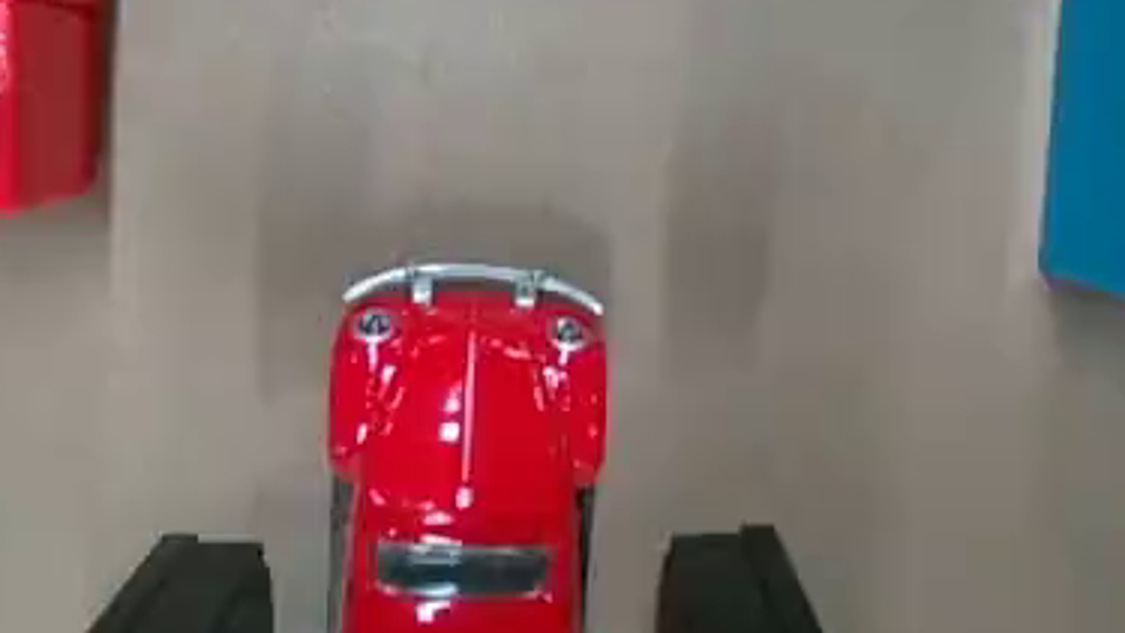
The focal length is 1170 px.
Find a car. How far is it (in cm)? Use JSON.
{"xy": [469, 367], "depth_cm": 17.5}
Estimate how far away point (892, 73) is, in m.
0.205
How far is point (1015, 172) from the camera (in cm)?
20.8
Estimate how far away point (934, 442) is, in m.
0.212
